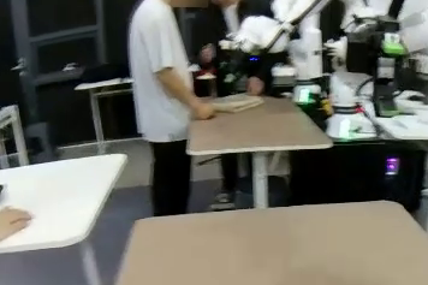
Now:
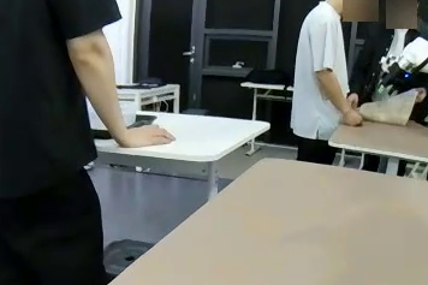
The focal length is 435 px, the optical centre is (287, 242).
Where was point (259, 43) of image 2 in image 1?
[86, 40]
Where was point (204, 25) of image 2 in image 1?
[29, 34]
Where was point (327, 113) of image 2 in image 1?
[176, 112]
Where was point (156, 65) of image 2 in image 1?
out of view
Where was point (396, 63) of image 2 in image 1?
[239, 47]
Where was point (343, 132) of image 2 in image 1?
[199, 132]
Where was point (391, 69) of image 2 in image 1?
[235, 54]
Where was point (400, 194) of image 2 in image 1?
[301, 241]
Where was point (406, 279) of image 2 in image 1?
out of view
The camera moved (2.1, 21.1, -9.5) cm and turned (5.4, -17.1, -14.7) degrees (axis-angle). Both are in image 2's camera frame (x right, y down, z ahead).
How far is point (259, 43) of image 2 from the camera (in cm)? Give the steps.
In image 1: (86, 40)
Lens distortion: too large to triangulate
Depth by eye ≈ 488.0 cm
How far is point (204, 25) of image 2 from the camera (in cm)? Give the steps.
In image 1: (29, 34)
Lens distortion: too large to triangulate
Depth by eye ≈ 493.7 cm
